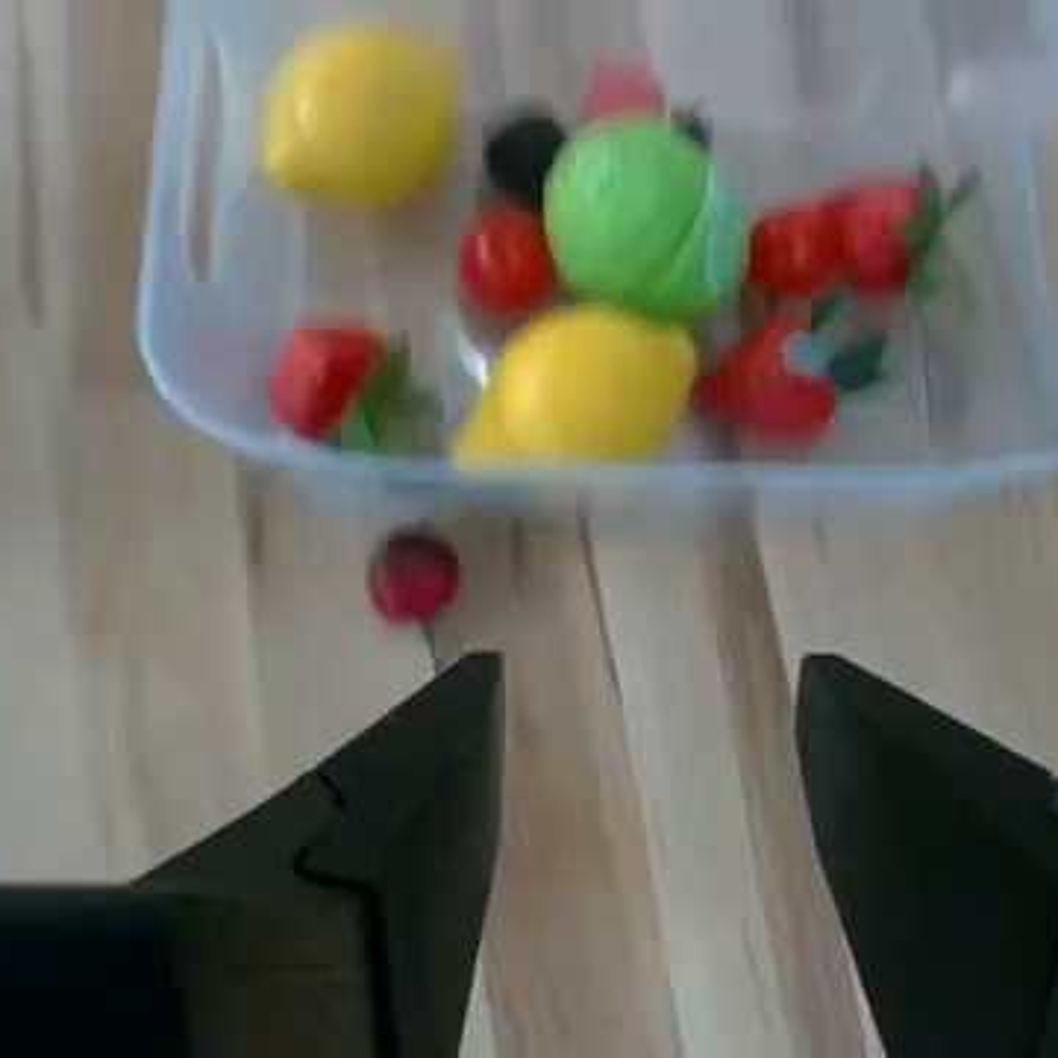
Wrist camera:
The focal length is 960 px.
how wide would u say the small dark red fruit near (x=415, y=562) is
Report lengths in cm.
approximately 2.1 centimeters
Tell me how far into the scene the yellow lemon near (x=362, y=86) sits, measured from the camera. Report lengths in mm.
approximately 225 millimeters
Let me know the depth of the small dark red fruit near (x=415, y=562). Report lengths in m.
approximately 0.222 meters
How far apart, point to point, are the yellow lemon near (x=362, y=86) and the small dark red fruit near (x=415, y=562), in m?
approximately 0.114 meters
